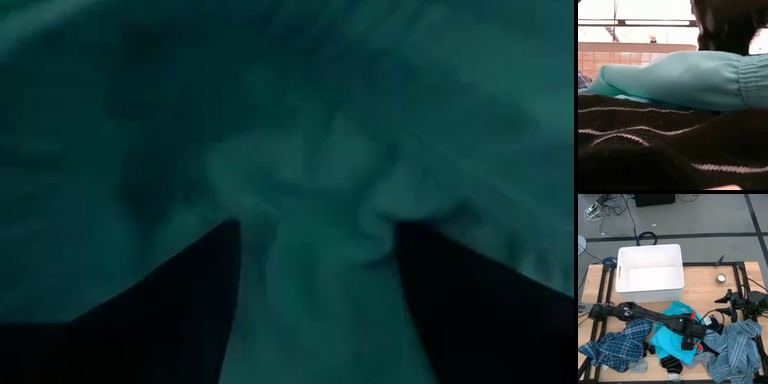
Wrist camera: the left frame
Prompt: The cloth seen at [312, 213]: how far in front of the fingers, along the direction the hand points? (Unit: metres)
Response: 0.02 metres

